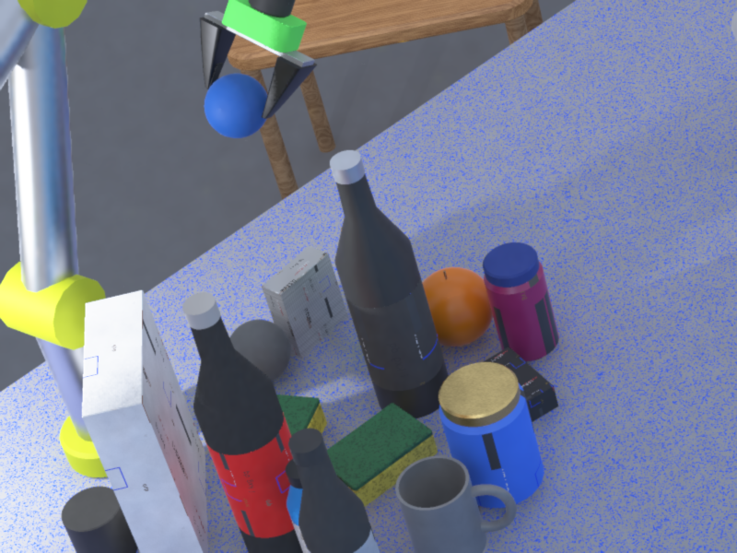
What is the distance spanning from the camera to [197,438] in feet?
7.34

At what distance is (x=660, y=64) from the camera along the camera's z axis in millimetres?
2593

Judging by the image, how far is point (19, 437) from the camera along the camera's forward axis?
2347mm

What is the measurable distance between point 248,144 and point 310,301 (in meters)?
1.48

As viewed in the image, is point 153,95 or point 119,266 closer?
point 119,266

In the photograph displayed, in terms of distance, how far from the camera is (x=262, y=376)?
201.6 centimetres

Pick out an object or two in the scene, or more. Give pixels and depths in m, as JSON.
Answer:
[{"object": "bottle", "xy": [242, 432], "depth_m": 2.004}, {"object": "cylinder", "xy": [98, 523], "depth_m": 2.126}]

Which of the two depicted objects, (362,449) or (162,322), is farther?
(162,322)

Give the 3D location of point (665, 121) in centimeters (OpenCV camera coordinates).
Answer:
(33.5, -17.5, 250.8)

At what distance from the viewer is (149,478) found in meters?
2.06

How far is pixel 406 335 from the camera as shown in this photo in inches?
85.07

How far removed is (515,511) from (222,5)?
2.25 metres

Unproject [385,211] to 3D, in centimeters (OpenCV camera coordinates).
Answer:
(1.9, -7.3, 250.0)

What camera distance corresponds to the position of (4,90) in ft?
13.39

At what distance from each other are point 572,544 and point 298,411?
0.33 metres

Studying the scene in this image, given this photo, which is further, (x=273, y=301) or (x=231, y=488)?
(x=273, y=301)

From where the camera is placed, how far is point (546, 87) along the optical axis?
261.2 cm

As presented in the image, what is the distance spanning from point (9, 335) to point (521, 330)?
4.863ft
